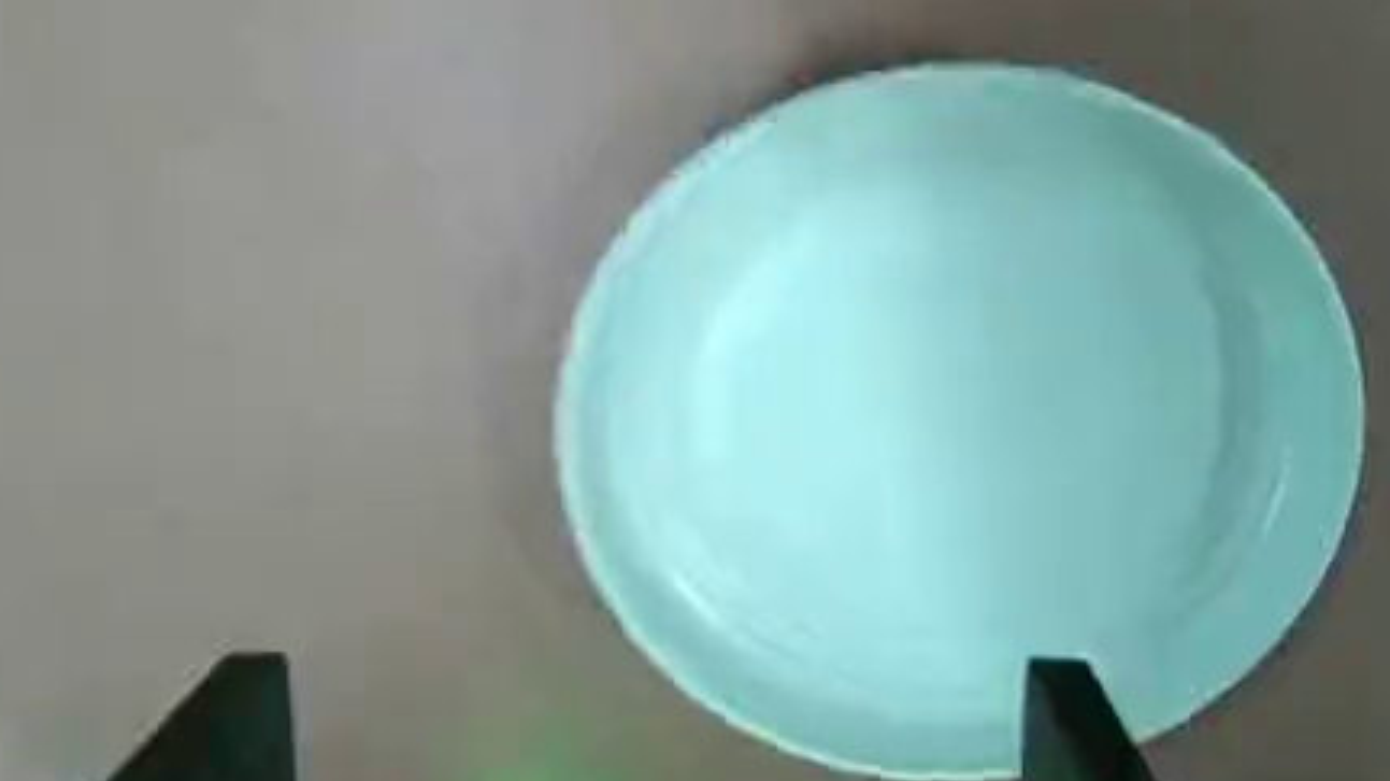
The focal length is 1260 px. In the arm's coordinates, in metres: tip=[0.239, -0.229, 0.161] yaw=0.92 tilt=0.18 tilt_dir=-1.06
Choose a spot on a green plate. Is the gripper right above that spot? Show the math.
Green plate: at (962, 414)
Where the gripper would land: (757, 282)
Offset right in the image ≈ 0.052 m
Offset up in the image ≈ -0.036 m
Image right, in the arm's axes = (cos(yaw), sin(yaw)) = (cos(0.92), sin(0.92)) = (0.606, 0.796)
Image up, in the arm's axes = (-sin(yaw), cos(yaw)) = (-0.796, 0.606)
Move = offset right × image right + offset up × image up = 0.052 × (0.606, 0.796) + (-0.036) × (-0.796, 0.606) = (0.060, 0.020) m
New position = tip + move = (0.239, -0.229) + (0.060, 0.020) = (0.299, -0.209) m
Distance to move = √(0.060² + 0.020²) = 0.063 m
Lined up (within 0.02 m)? 0.063 ≥ 0.02, so no
